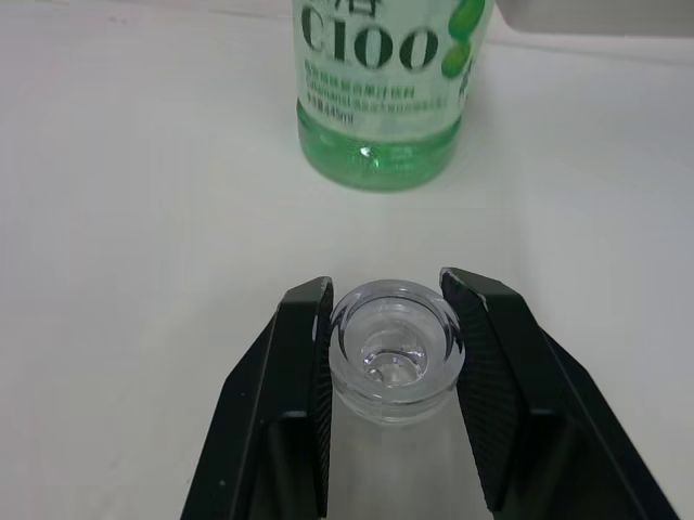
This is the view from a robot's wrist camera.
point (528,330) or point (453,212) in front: Point (528,330).
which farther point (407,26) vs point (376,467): Point (407,26).
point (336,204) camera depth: 0.15 m.
